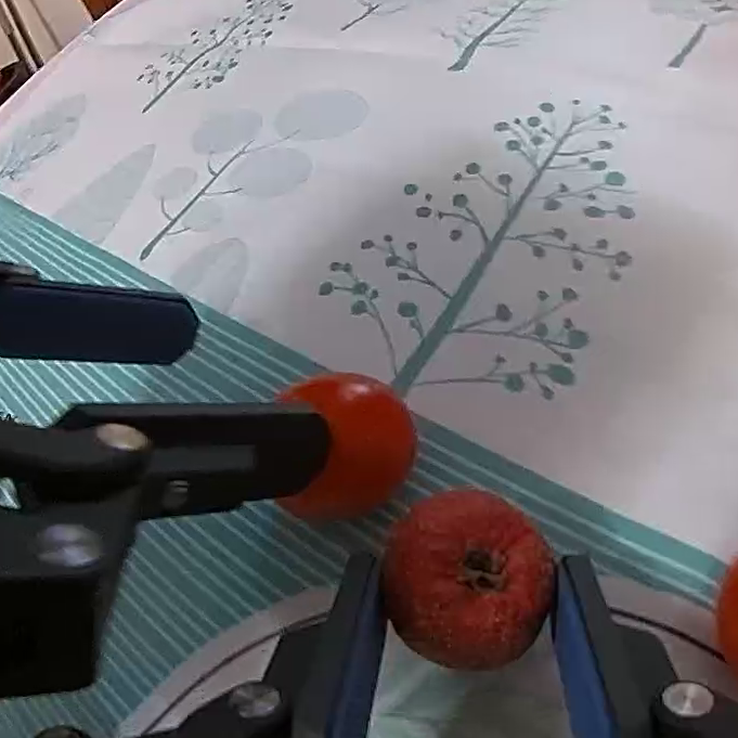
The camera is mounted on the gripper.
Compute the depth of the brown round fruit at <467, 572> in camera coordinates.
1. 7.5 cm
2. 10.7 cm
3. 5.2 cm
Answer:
2
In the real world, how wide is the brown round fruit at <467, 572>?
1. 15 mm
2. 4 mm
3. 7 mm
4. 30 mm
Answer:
4
